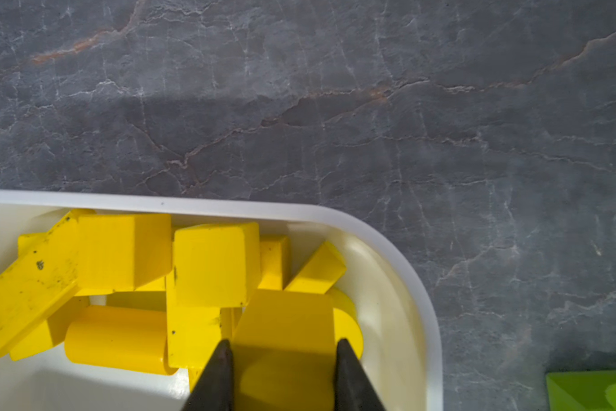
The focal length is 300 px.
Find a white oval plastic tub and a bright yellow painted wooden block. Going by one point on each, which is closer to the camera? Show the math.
White oval plastic tub: at (38, 410), depth ≈ 19.7 cm
Bright yellow painted wooden block: at (218, 256), depth ≈ 12.3 cm
Depths: 12.3 < 19.7
Answer: bright yellow painted wooden block
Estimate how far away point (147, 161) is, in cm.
19.6
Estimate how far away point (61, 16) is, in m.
0.208
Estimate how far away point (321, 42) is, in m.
0.180
